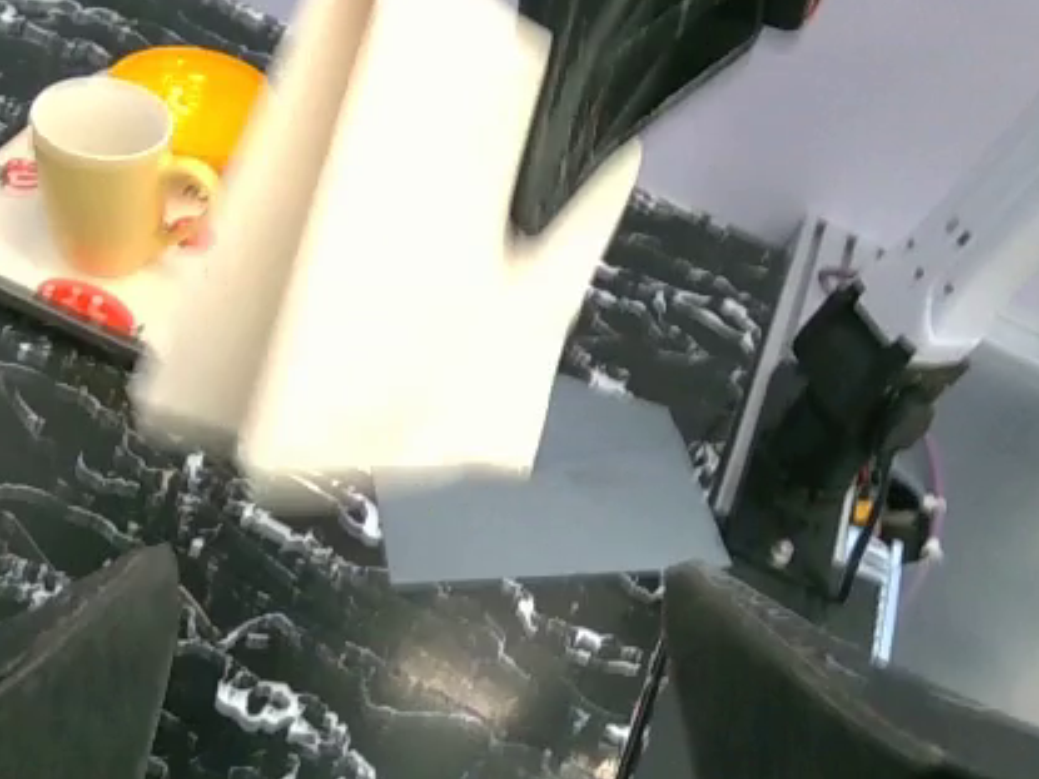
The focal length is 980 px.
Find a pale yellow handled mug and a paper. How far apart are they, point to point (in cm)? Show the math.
Pale yellow handled mug: pixel (123, 196), depth ≈ 57.9 cm
Paper: pixel (609, 502), depth ≈ 62.4 cm
Offset across the image ≈ 34.9 cm
Depth offset = 62.4 − 57.9 = 4.5 cm
Straight-line distance = √(offset across the image² + depth offset²) = √(34.9² + 4.5²) = 35.2 cm
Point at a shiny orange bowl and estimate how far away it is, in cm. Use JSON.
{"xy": [209, 88], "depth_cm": 71.9}
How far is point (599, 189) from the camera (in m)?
0.232
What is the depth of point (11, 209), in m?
0.653
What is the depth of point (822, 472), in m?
0.632
